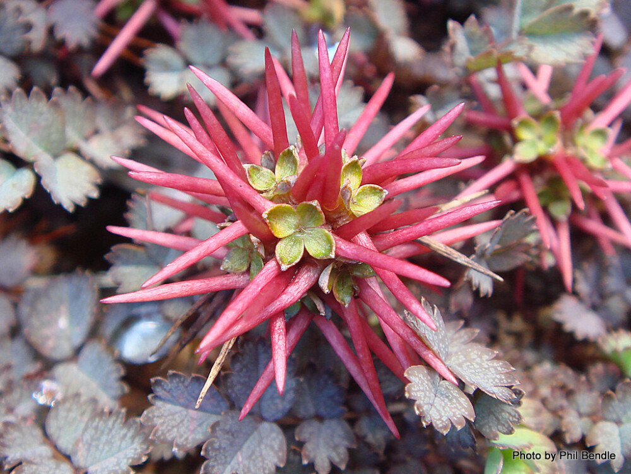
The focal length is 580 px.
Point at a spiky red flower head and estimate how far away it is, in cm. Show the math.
Pixel: (309, 220)
Edges: (192, 91), (454, 381)
Size in the image = √((454 - 192)² + (381 - 91)²) = 391 px
Physical size ≈ 2.3 cm
Distance = focal length × physical size / size in the image = 580 × 2.3 / 391 = 3.4 cm
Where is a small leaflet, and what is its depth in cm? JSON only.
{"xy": [465, 355], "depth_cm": 3.7}
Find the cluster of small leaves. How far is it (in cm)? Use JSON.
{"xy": [464, 367], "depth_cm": 3.6}
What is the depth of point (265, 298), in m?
0.031
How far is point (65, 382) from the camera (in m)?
0.045
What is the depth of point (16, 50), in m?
0.048
